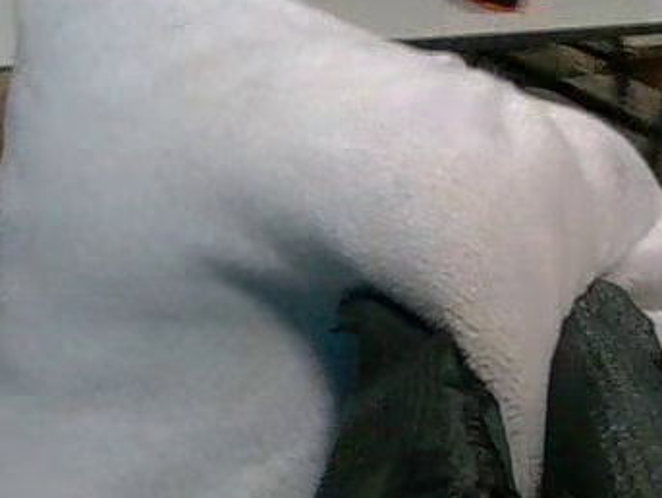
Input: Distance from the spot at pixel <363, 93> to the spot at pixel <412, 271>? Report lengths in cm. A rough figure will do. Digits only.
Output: 3
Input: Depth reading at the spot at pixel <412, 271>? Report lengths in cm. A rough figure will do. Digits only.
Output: 7
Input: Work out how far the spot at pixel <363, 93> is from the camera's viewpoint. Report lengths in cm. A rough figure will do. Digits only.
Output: 10
